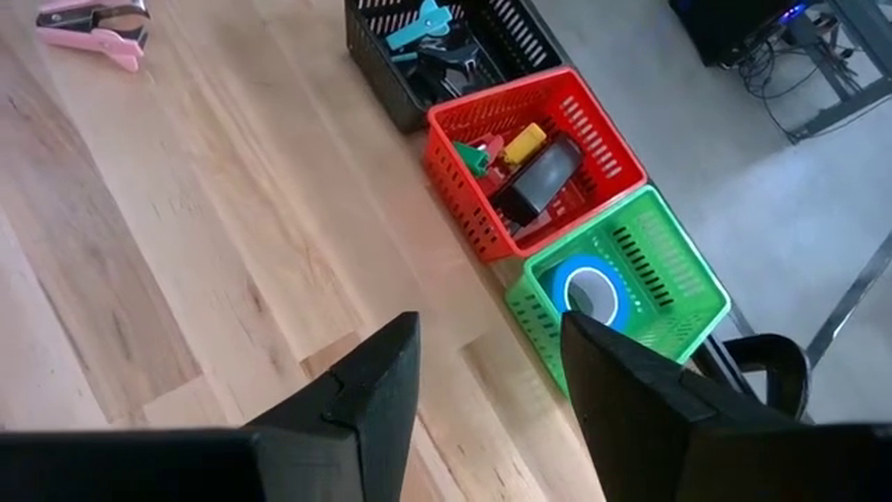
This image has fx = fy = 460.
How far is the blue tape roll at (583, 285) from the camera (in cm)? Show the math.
Actual span ≈ 6.3 cm
Opposite edges: (543, 273), (630, 301)
Span in the image = sqrt((630 - 543)^2 + (301 - 273)^2) = 91 px
Depth = focal length * actual span / span in the image = 460 * 6.3 / 91 = 31.8 cm
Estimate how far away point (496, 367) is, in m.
0.306
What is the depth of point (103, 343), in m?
0.223
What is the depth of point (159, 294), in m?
0.241
